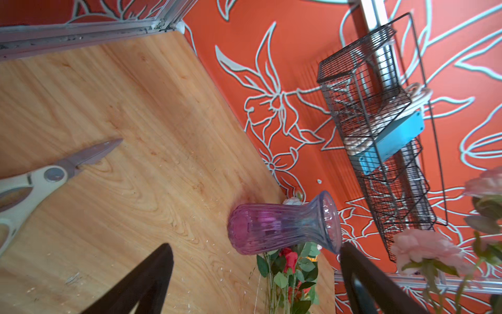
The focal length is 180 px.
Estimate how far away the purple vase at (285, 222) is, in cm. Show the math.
True size: about 23.0 cm
Opposite edges: (228, 223), (339, 222)
Size in pixels = sqrt((339 - 228)^2 + (223 - 222)^2) = 111 px
Distance from the camera = focal length * true size / size in pixels = 180 * 23.0 / 111 = 37.3 cm
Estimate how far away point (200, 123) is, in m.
0.42
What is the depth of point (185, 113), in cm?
39.3
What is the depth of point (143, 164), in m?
0.29
